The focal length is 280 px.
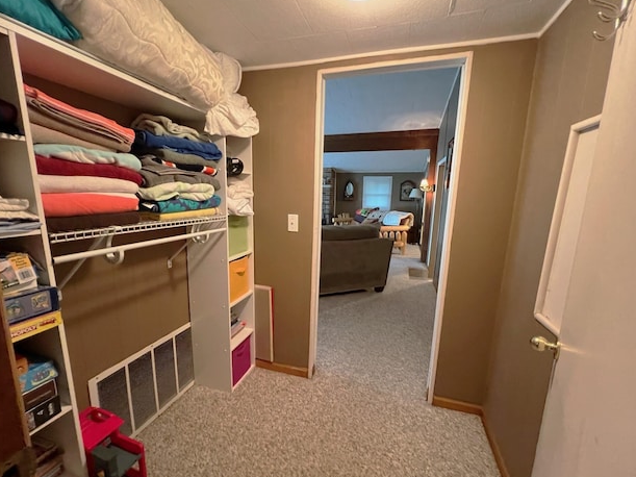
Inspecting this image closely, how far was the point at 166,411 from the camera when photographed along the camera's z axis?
167 cm

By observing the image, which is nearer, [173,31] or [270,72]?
[173,31]

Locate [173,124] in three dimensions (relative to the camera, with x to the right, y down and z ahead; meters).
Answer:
(-0.68, -0.54, 1.32)

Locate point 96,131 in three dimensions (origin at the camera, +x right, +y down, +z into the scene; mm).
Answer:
(-772, -371, 979)

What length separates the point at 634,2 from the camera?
60 cm

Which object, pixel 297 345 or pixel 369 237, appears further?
pixel 369 237

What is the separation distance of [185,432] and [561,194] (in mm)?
2153

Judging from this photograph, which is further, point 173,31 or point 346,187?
point 346,187

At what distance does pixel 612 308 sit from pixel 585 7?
1.15 metres

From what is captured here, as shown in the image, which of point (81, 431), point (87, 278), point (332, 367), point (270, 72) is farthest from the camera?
point (332, 367)

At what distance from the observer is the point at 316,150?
1754 mm

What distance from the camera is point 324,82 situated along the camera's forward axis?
5.64 feet

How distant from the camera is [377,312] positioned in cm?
318

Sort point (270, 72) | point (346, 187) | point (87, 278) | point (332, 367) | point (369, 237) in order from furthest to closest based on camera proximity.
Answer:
1. point (346, 187)
2. point (369, 237)
3. point (332, 367)
4. point (270, 72)
5. point (87, 278)

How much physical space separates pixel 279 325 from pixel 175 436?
2.82 ft

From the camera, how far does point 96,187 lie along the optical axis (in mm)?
954

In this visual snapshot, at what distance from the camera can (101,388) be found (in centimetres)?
130

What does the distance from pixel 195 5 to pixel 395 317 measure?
2.98 m

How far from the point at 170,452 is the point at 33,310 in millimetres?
1124

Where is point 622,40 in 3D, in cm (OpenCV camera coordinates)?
(70, -45, 64)

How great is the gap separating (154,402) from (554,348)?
1.93 m

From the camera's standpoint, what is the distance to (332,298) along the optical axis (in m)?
3.63

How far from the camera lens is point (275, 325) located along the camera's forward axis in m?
2.06
